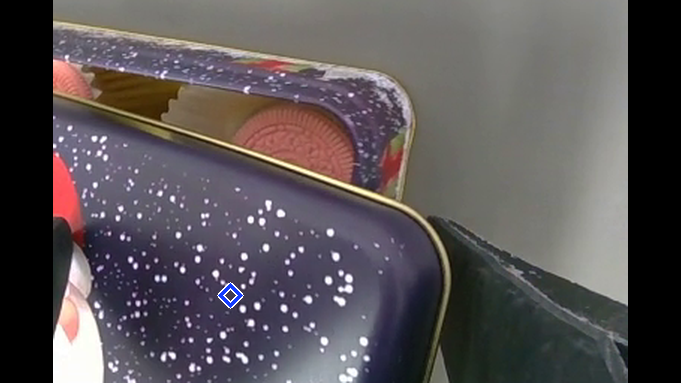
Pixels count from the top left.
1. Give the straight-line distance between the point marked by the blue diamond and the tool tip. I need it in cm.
3cm
